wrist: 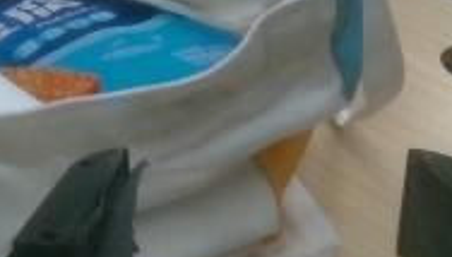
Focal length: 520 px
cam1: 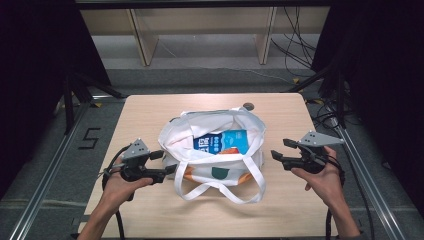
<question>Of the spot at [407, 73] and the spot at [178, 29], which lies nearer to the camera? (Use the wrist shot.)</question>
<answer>the spot at [178, 29]</answer>
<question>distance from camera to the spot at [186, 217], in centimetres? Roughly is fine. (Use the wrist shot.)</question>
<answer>about 19cm</answer>
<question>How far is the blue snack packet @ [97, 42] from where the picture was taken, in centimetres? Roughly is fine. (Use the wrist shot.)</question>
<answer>about 25cm</answer>
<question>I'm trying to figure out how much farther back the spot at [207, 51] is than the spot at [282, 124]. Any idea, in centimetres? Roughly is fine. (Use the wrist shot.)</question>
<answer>about 7cm</answer>
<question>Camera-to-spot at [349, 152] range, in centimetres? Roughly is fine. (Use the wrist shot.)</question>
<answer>about 33cm</answer>
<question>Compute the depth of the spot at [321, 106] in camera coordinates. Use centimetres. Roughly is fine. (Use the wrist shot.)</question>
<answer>about 18cm</answer>
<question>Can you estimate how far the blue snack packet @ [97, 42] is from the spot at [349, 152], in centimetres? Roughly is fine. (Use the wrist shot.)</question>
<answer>about 17cm</answer>
